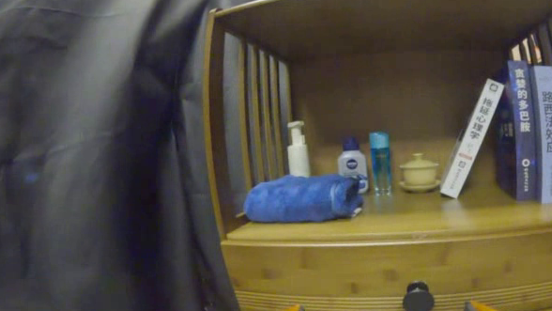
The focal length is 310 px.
depth of the bench near (437, 219) = 36.1 cm
depth at pixel (385, 146) = 58.6 cm
closest to lens, the drawer near (344, 273) or the towel near (302, 198) = the drawer
pixel (329, 255) vs pixel (311, 31) closest = pixel (329, 255)
which nearer pixel (274, 69) or pixel (175, 218) = pixel (274, 69)
depth reading for pixel (427, 45) = 58.8 cm
